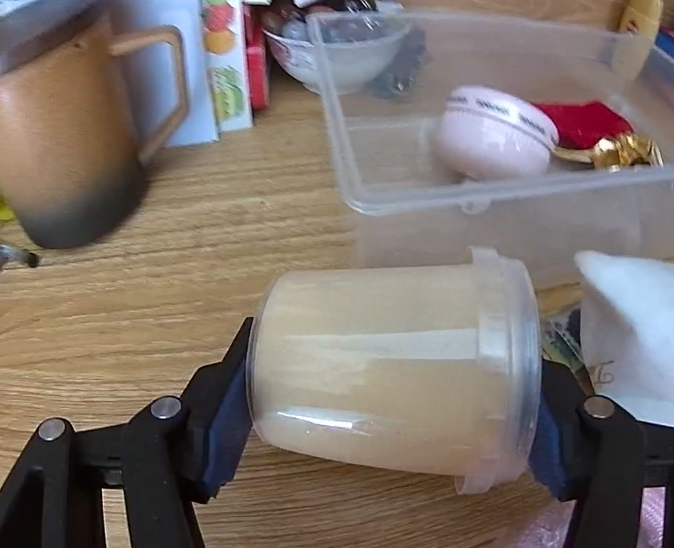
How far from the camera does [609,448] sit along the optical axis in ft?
0.20

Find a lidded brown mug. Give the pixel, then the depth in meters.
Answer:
(56, 131), 0.146 meters

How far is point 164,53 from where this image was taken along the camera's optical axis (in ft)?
0.60

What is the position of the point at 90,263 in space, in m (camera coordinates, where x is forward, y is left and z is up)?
(0.193, 0.129, 0.001)

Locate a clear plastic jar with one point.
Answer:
(395,370)

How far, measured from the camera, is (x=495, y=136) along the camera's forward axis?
17.3 cm

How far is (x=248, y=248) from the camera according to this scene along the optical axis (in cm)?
20.0

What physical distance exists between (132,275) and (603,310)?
0.656 feet

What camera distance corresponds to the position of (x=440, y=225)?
12.8 cm

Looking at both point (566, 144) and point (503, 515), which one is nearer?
point (503, 515)

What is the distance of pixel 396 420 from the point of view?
9.1 cm

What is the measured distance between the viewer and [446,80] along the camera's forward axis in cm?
25.2

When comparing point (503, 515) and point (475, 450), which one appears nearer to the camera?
point (475, 450)

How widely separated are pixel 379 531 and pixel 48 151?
199 millimetres

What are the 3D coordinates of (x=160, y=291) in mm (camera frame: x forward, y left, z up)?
(184, 82, -10)

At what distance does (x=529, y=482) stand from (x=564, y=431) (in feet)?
0.26

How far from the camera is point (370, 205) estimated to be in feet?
0.38

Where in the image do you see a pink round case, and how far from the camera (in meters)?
(494, 131), 0.173 meters

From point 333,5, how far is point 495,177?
0.531 ft

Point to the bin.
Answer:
(556, 192)

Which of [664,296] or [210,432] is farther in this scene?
[664,296]
